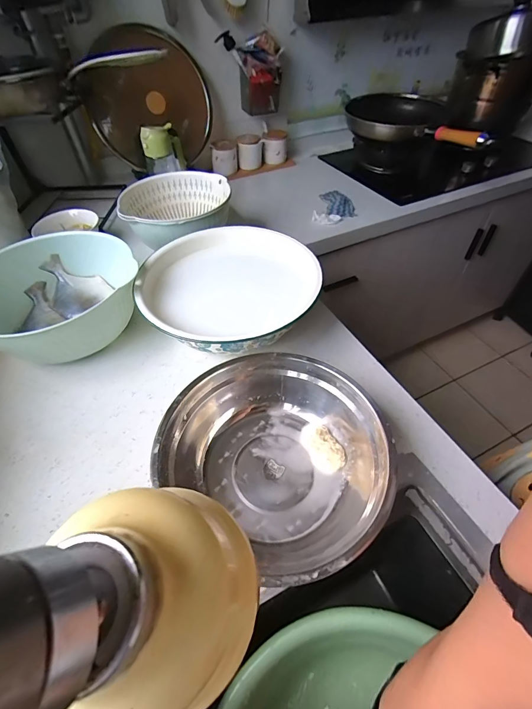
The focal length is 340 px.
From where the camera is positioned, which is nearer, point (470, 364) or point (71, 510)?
point (71, 510)

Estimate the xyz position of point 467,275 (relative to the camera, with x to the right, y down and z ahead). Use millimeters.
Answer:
(809, -320, 1379)

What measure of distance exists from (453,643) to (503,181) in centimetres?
127.7

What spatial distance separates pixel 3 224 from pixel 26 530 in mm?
587

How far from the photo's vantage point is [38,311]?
0.586m

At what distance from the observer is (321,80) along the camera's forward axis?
112.9 centimetres

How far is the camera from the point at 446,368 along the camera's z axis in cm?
159.3

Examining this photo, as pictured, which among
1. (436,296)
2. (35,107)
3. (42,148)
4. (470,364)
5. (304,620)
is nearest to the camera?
(304,620)

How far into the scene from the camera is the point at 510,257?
1.377 meters

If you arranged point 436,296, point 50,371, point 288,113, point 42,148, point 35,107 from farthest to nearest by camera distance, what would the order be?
point 436,296 → point 288,113 → point 42,148 → point 35,107 → point 50,371

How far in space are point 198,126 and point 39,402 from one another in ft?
2.922

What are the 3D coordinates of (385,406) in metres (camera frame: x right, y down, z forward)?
(0.164, 0.071, 0.473)

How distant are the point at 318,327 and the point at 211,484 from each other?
29.9cm

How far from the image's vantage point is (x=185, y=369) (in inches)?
20.71

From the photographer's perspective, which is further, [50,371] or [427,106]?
[427,106]

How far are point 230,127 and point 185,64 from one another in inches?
7.96

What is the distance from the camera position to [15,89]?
0.631 metres

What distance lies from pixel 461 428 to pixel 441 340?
421 mm

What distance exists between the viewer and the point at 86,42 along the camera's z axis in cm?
79.2

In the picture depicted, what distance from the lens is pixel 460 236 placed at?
1169mm

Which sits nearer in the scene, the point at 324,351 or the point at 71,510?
the point at 71,510

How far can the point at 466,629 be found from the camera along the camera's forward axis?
0.643 ft

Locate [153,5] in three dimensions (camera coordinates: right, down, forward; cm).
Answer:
(-26.7, -83.1, 81.6)
